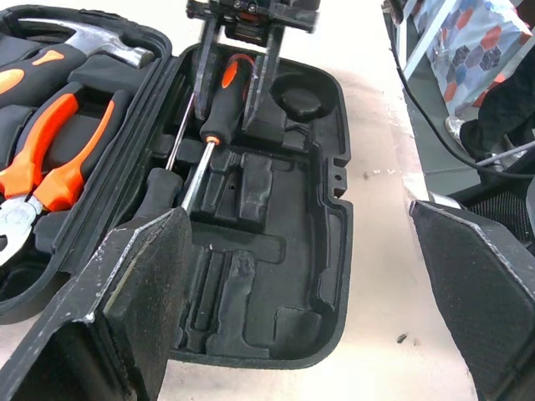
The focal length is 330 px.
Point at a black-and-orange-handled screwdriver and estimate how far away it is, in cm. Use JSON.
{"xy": [220, 129], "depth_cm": 22.1}
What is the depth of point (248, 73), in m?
0.246
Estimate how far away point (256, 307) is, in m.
0.184
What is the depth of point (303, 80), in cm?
28.5
